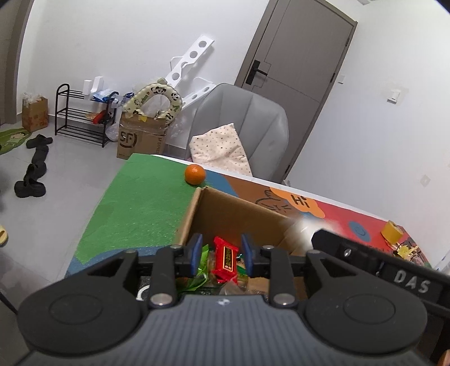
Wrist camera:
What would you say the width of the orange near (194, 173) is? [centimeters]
About 4.1cm

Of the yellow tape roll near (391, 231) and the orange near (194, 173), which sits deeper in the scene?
The yellow tape roll

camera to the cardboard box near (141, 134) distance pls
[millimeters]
About 1507mm

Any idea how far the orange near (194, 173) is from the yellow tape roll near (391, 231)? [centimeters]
About 64.8cm

